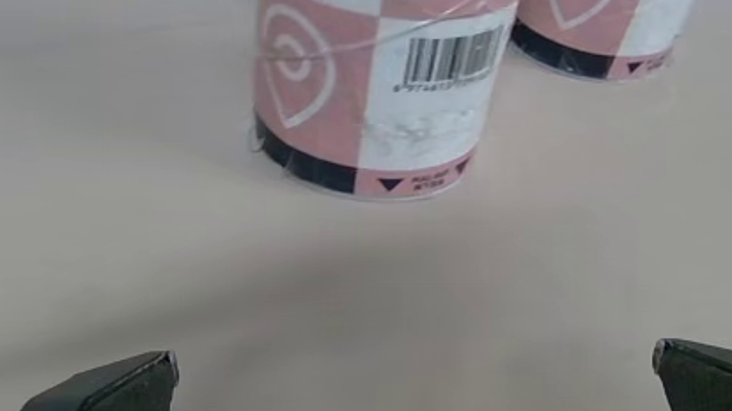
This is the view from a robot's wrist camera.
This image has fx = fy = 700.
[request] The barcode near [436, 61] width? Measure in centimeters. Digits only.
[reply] 1.1
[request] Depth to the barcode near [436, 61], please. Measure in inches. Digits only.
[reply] 6.1
